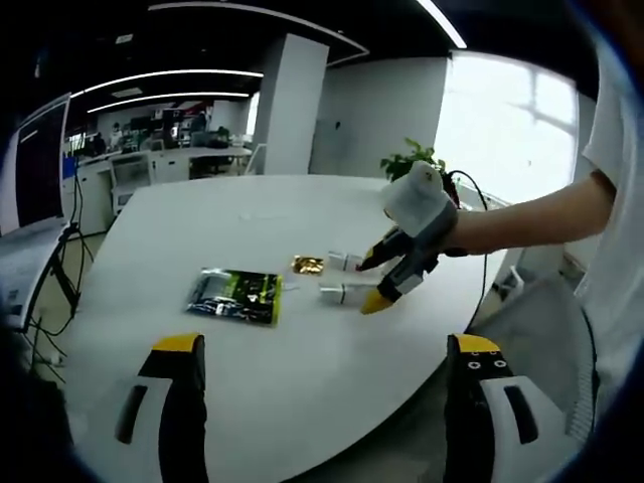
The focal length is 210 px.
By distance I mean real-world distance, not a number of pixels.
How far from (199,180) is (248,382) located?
103.6cm

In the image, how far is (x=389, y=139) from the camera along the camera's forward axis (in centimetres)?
266.5

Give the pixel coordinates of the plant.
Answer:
(409,161)

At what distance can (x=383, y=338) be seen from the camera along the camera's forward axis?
0.968 feet

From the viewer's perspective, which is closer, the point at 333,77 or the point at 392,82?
the point at 392,82

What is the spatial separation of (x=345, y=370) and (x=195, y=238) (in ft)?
1.447

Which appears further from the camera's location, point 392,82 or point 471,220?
point 392,82

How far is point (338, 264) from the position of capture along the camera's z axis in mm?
445

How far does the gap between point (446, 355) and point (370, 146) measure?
10.327 ft

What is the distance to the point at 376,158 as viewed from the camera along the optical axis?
2.904 m

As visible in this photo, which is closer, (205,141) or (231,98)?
(205,141)

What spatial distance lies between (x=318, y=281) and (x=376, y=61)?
365.6 cm

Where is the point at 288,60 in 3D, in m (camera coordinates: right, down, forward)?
(-0.515, -2.435, 2.076)

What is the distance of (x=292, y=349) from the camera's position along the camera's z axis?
25.8cm

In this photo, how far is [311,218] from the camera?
669mm

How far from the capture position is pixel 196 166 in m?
2.739

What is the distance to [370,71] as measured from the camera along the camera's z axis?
2.561 m

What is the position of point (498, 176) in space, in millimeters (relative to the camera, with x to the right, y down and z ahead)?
(1891, -708, 1688)
